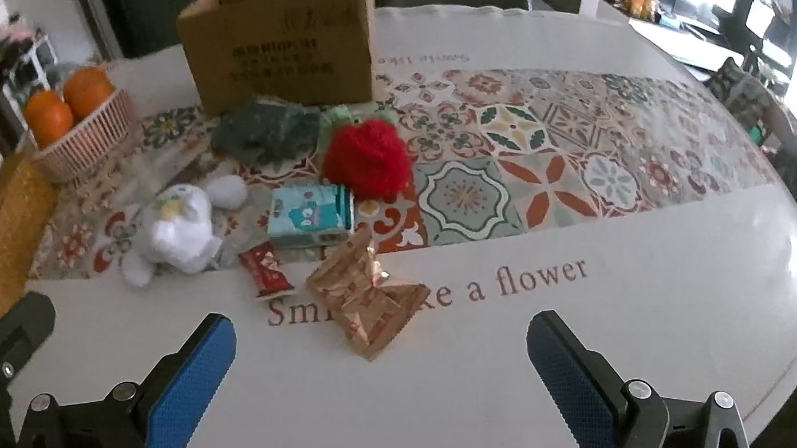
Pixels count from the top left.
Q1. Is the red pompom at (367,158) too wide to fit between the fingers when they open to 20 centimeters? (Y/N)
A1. N

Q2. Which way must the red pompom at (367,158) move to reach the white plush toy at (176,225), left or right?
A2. Left

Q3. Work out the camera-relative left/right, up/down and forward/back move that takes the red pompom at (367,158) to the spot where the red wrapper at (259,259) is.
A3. Left 8.9 centimeters, down 8.5 centimeters, back 2.1 centimeters

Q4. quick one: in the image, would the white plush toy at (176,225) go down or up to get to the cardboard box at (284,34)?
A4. Up

